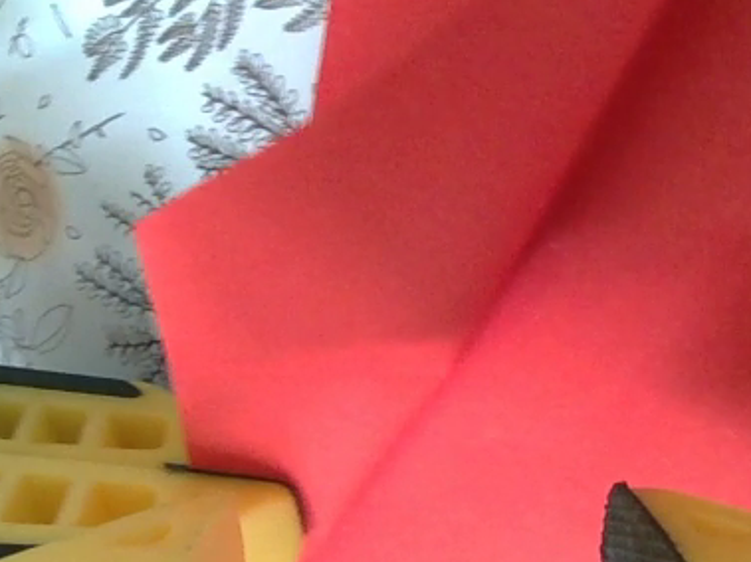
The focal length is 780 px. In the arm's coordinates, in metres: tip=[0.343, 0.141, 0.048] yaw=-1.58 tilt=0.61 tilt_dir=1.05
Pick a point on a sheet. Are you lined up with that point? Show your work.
Sheet: at (613, 113)
Spot straight below the gripper: (544, 421)
Gap right in the picture ≈ 0.011 m
Gap up in the picture ≈ 0.049 m
Picture right, in the arm's axes = (cos(yaw), sin(yaw)) = (cos(-1.58), sin(-1.58)) = (-0.009, -1.000)
Picture up, in the arm's axes = (-sin(yaw), cos(yaw)) = (1.000, -0.009)
Move = gap right * picture right + gap up * picture up = 0.011 * (-0.009, -1.000) + 0.049 * (1.000, -0.009) = (0.049, -0.011) m
Goal = tip + move = (0.343, 0.141) + (0.049, -0.011) = (0.392, 0.130) m
Distance to move = sqrt(0.049^2 + (-0.011)^2) = 0.050 m
Lined up (within 0.02 m)? 0.050 >= 0.02, so no
